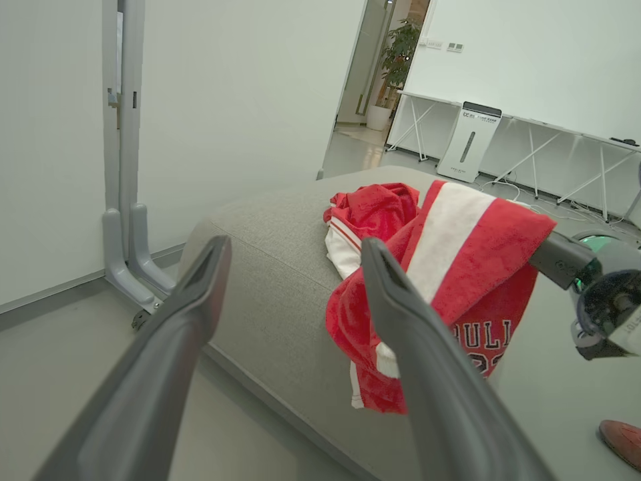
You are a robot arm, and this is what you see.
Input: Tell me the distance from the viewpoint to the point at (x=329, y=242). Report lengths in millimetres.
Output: 504 mm
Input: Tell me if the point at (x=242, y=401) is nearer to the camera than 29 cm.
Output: no
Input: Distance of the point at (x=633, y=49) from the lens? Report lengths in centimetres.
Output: 276.1 cm
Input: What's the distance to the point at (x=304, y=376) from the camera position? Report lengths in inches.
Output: 19.3 in
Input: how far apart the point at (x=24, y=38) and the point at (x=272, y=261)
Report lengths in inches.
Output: 20.9 in
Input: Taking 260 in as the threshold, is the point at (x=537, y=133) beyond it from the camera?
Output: no
